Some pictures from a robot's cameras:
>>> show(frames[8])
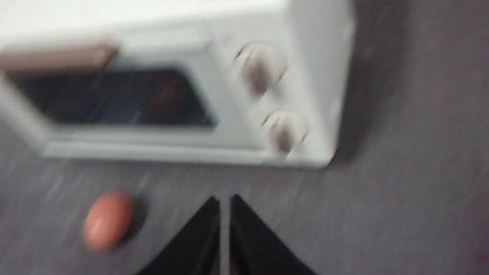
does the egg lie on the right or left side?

left

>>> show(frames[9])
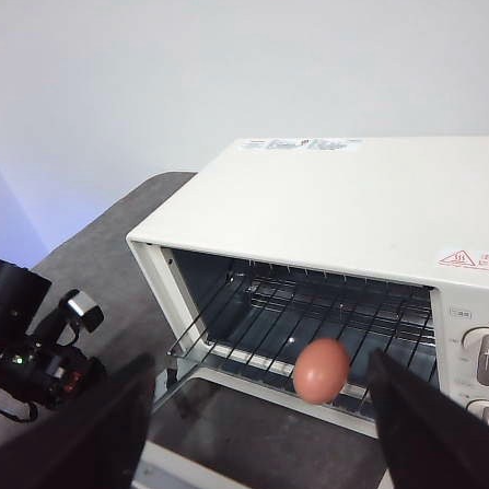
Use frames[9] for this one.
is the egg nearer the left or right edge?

right

